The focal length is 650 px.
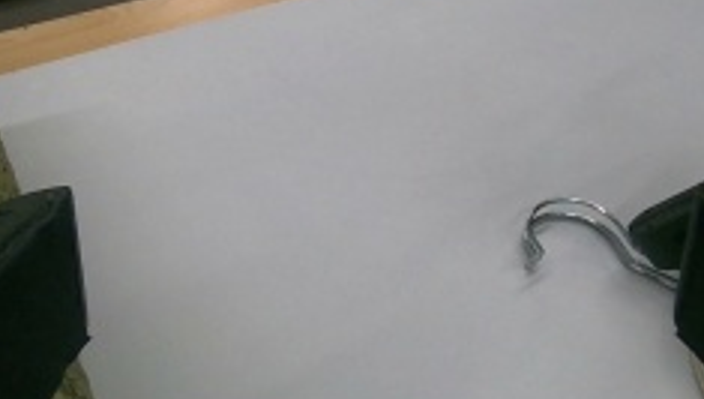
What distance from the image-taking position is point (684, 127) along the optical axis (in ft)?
1.350

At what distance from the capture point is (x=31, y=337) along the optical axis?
0.257 feet

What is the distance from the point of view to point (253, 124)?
15.13 inches

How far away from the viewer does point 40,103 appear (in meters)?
0.386

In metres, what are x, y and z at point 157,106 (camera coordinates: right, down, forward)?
(-0.120, -0.057, 0.390)

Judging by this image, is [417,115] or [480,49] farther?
[480,49]

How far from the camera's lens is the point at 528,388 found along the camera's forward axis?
27.1 centimetres

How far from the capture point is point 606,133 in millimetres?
401

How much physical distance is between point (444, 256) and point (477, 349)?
52 mm

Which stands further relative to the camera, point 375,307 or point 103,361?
point 375,307

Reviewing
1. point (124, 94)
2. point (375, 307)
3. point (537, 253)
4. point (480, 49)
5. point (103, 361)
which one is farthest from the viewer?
point (480, 49)

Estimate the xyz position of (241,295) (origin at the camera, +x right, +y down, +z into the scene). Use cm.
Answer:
(-5.0, 4.3, 29.3)

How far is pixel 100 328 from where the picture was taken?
0.901 ft

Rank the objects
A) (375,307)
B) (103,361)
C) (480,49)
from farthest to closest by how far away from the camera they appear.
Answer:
(480,49) → (375,307) → (103,361)

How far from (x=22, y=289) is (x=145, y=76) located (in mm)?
361

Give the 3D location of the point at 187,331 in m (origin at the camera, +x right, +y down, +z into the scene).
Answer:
(-0.071, 0.056, 0.278)

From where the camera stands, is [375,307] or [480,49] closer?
[375,307]

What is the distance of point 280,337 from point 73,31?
328 mm

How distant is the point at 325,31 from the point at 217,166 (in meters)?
0.164

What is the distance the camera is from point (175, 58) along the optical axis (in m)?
0.430

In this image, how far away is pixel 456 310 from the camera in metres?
0.298

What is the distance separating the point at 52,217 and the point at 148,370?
197 millimetres

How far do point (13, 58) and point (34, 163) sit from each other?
0.145 m
